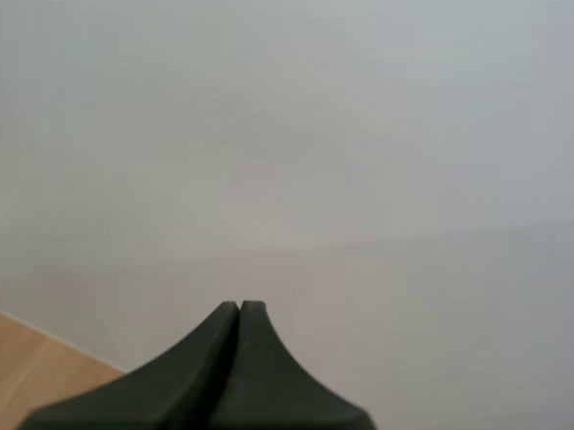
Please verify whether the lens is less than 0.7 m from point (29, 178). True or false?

True.

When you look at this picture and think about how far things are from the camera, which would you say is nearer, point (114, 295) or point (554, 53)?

Point (554, 53).

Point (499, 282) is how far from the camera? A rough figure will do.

About 0.28 m.

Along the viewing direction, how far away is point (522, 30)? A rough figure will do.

About 0.20 m.

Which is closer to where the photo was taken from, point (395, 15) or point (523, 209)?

Point (395, 15).

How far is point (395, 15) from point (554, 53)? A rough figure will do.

About 0.09 m.

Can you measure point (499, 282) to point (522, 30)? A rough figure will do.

About 0.17 m.

